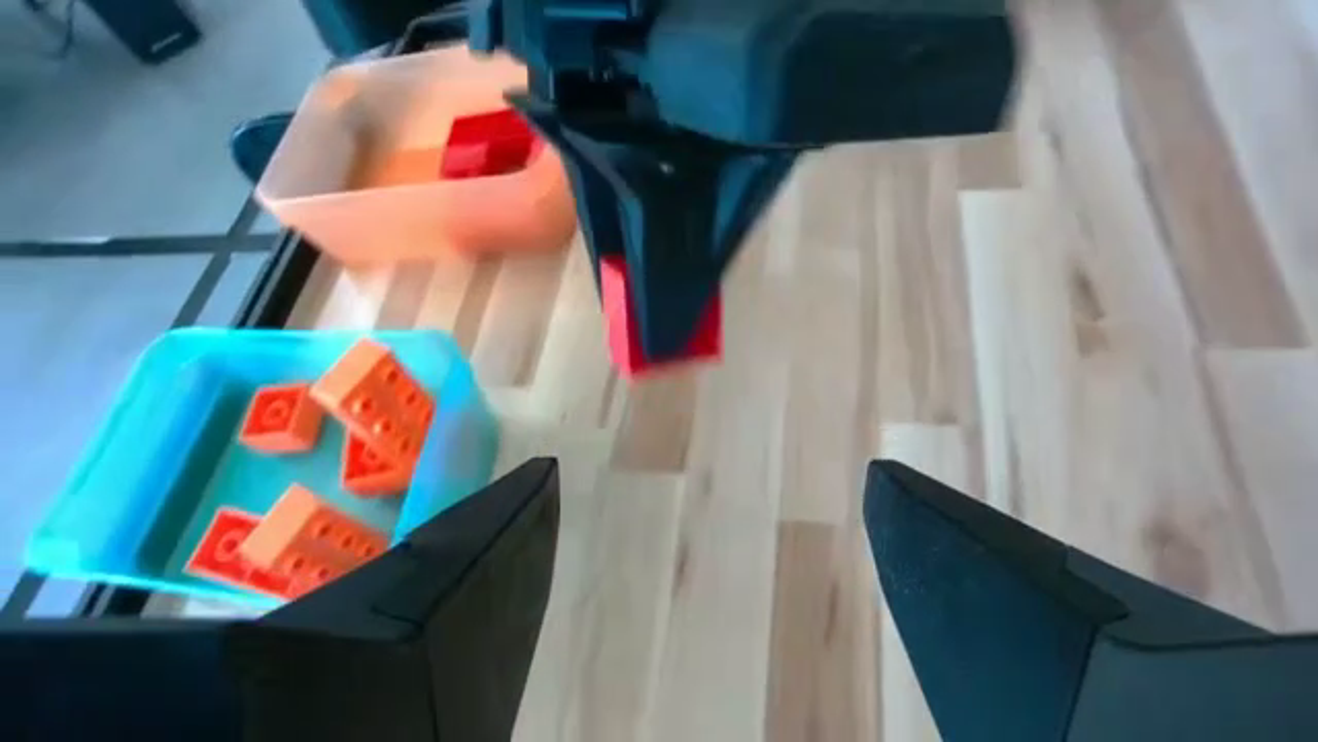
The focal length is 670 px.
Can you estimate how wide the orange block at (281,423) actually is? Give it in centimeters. 4.1 centimeters
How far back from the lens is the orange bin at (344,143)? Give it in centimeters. 46.6 centimeters
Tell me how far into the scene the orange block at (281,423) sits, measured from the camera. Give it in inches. 14.0 inches
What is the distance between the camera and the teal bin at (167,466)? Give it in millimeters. 351 millimeters
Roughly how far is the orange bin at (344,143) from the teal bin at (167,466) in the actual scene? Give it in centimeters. 24.4 centimeters
